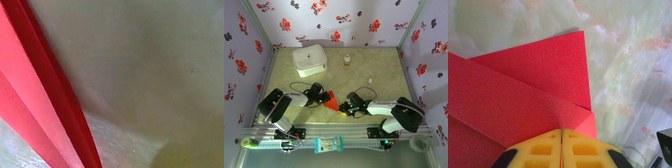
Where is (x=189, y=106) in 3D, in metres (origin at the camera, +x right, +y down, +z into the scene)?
(0.018, 0.005, 0.071)

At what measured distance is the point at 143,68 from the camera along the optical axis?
7.4cm

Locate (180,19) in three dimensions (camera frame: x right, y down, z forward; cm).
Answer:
(1.4, -1.3, 6.3)

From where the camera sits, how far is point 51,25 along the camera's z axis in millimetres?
87

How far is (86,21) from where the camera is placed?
3.08 inches

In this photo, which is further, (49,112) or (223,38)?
(49,112)

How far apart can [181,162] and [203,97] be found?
21mm

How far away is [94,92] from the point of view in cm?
8.9

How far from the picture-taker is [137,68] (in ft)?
0.247

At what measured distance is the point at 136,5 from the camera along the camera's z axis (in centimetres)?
6.8

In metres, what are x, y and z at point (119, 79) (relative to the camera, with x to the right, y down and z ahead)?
(0.002, -0.001, 0.080)

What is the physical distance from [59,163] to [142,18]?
0.067 m

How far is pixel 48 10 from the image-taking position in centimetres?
8.5

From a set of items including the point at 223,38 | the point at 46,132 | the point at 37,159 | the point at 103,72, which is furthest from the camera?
the point at 37,159

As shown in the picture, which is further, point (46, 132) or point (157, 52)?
point (46, 132)

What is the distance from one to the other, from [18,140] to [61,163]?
36mm

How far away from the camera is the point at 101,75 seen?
0.084 m

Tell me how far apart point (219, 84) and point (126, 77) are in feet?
0.076

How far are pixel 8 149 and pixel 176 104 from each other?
10.4cm

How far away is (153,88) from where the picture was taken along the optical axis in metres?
0.075

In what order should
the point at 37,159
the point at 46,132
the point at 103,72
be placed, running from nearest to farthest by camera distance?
the point at 103,72 → the point at 46,132 → the point at 37,159
